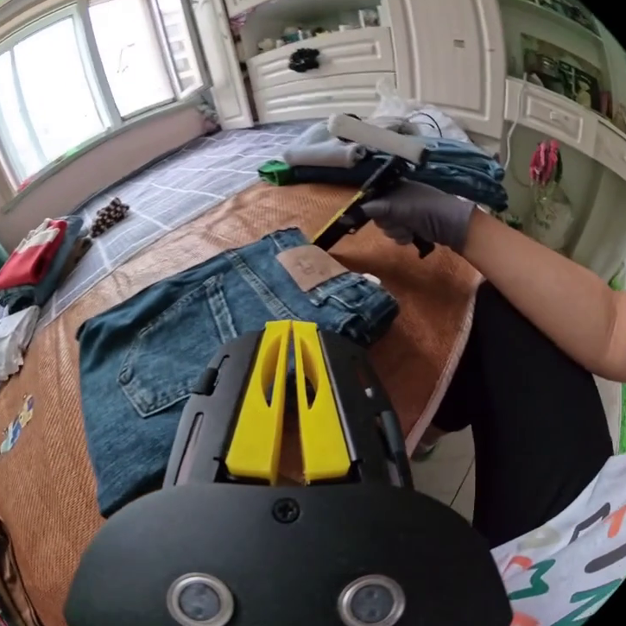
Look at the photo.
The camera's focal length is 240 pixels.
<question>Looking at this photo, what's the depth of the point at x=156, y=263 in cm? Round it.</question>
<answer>Roughly 72cm</answer>
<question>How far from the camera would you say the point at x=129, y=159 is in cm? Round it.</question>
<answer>Roughly 215cm</answer>
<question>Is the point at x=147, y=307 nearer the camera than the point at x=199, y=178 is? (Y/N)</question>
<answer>Y</answer>
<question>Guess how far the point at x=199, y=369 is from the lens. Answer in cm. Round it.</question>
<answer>Roughly 38cm</answer>
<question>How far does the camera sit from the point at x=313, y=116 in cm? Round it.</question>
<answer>Roughly 194cm</answer>
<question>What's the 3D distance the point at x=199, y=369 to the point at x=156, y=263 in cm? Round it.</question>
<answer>Roughly 55cm</answer>
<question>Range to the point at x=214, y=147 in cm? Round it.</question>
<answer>Roughly 222cm</answer>
